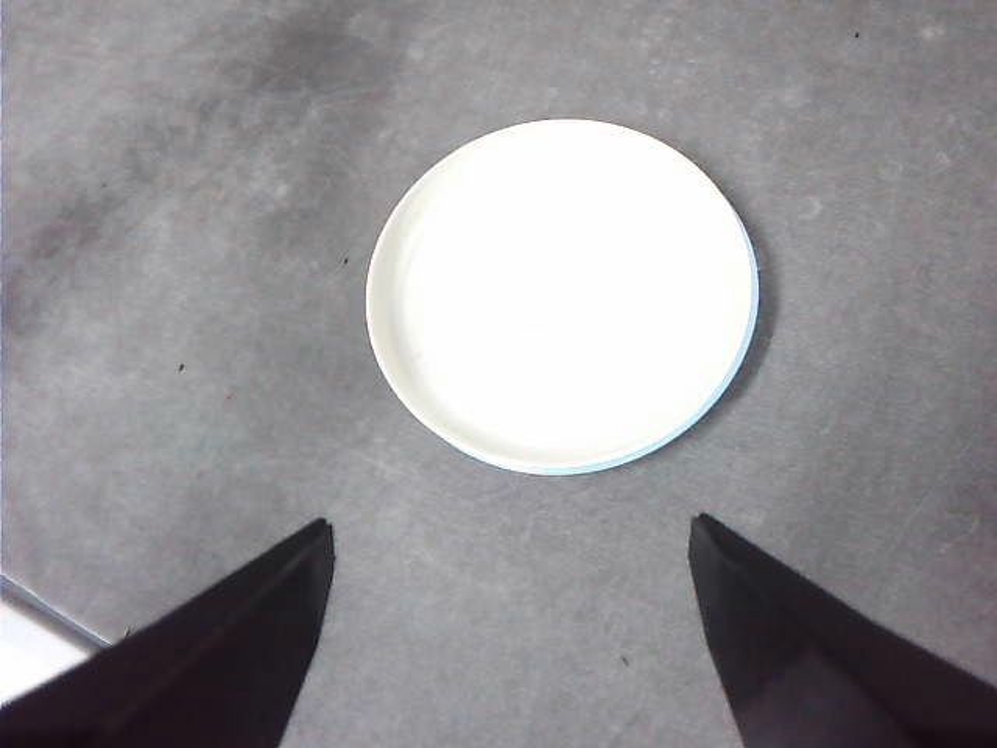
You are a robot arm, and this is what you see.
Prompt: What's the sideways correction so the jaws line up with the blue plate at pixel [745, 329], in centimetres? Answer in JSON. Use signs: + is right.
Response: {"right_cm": 11.5}

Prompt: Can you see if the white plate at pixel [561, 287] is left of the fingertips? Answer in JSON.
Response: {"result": false}

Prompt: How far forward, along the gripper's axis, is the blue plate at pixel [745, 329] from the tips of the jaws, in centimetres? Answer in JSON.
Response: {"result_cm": 22.5}

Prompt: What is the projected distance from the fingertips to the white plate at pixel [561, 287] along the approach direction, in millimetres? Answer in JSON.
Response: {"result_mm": 283}

